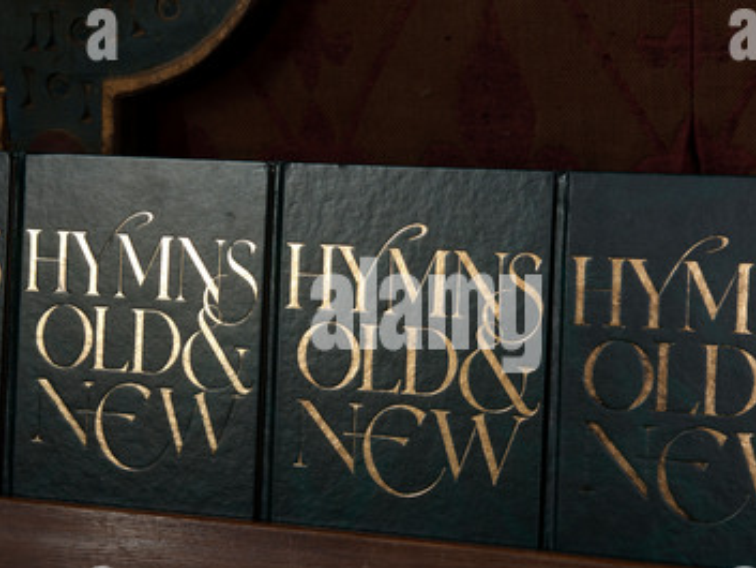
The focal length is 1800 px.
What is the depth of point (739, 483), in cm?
94.9
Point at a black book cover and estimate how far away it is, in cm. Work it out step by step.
Pixel: (714, 371)
Edge pixels: (709, 564), (718, 178)
Apparent size = sqrt((718 - 709)**2 + (564 - 178)**2) = 386 px
Actual size ~ 20.4 cm
Distance = focal length * actual size / apparent size = 1800 * 20.4 / 386 = 95.1 cm
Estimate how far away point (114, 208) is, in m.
1.032
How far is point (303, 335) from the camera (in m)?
1.007
